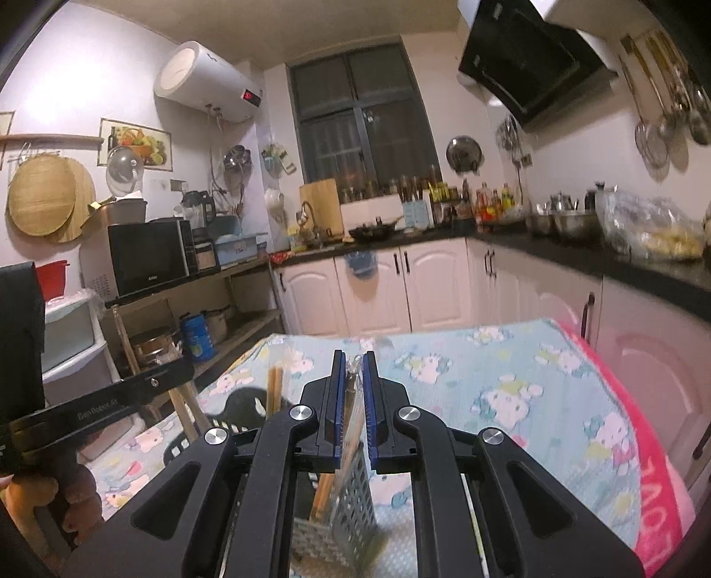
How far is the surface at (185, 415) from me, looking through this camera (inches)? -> 8.2 in
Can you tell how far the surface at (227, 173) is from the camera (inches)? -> 71.9 in
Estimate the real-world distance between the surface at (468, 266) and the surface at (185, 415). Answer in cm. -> 161.6 cm
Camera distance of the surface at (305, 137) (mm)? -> 2189 mm
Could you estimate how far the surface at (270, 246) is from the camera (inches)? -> 77.2 in
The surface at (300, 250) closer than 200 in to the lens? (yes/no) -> Yes
